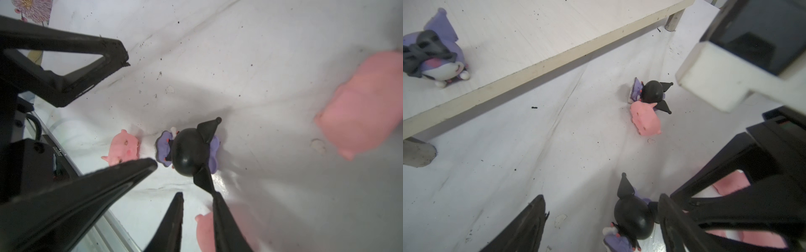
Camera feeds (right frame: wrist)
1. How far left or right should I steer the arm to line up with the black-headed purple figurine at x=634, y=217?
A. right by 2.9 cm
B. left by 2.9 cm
A. right by 2.9 cm
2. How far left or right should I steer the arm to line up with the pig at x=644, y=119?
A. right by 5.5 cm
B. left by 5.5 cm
A. right by 5.5 cm
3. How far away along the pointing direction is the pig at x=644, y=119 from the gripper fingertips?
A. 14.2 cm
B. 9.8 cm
B. 9.8 cm
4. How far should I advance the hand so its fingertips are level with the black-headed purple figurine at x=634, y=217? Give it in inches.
0.6 in.
